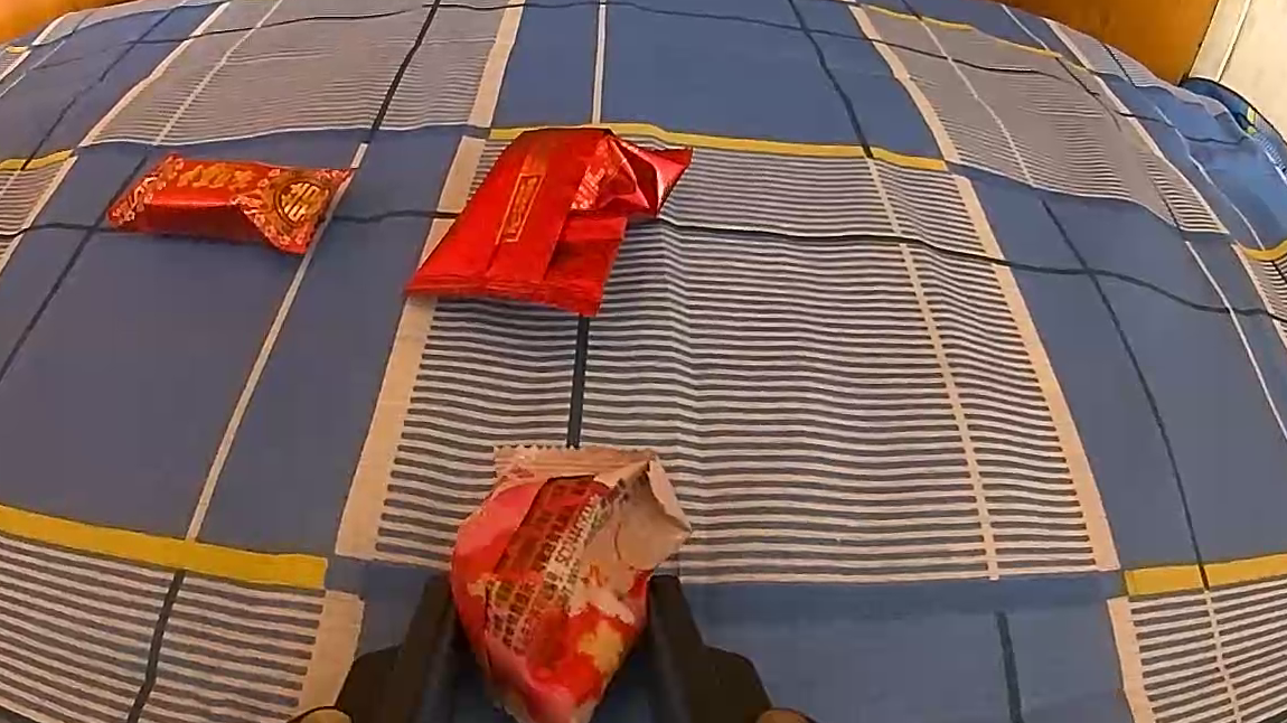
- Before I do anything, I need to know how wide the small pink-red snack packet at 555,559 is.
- Around 32 millimetres
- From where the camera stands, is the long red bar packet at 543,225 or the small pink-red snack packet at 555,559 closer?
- The small pink-red snack packet
